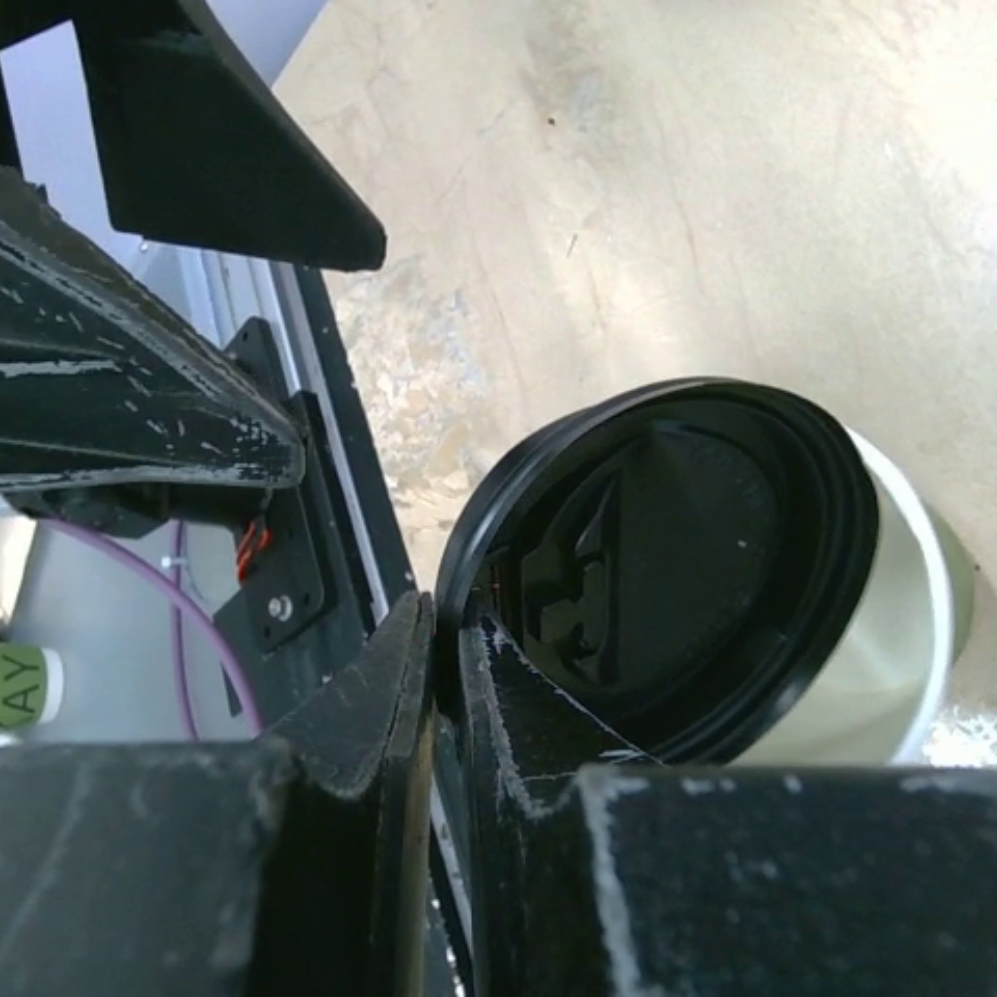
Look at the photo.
Question: Say whether the arm needs to shift left or right to align with the lid near 671,549.
Answer: right

